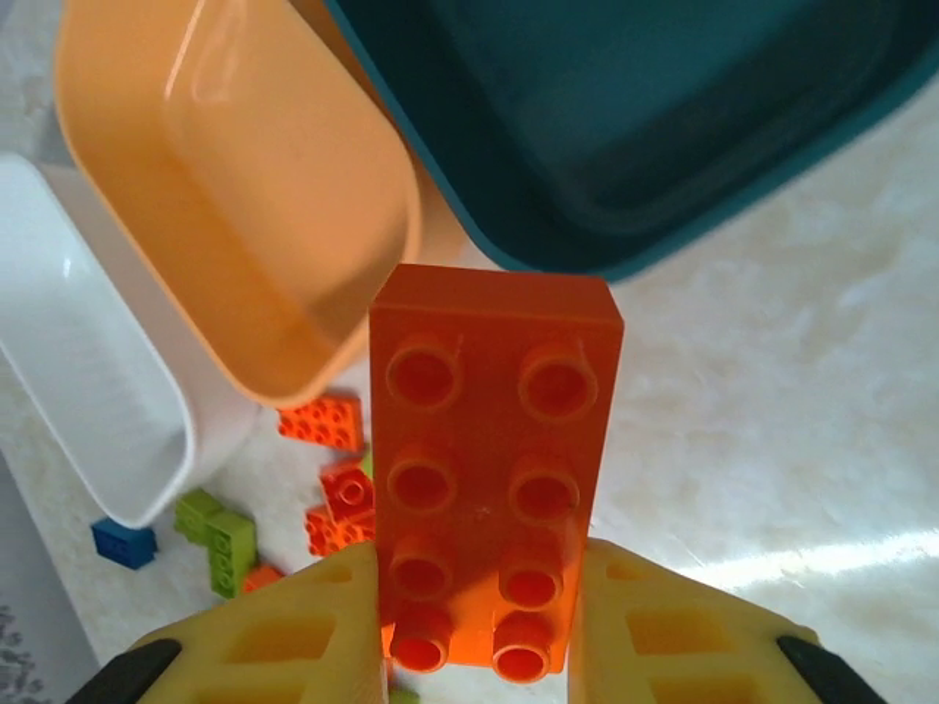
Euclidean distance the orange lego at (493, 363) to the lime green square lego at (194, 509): 17.3 inches
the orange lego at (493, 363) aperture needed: 1.2 inches
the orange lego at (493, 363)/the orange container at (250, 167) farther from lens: the orange container
